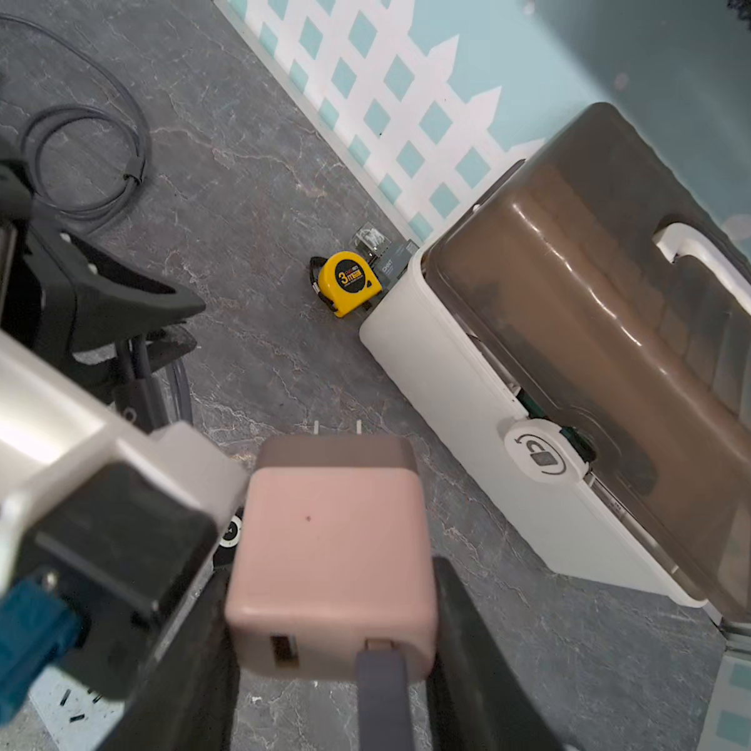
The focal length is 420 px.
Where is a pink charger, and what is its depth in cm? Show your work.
Pixel: (332, 582)
Opposite edges: (236, 555), (431, 559)
Size in pixels = sqrt((431 - 236)^2 + (559 - 555)^2) = 195 px
Actual size ≈ 3.8 cm
Distance = focal length * actual size / size in pixels = 420 * 3.8 / 195 = 8.2 cm
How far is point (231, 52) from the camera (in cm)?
50.0
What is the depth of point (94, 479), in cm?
8.9
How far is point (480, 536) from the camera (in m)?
0.419
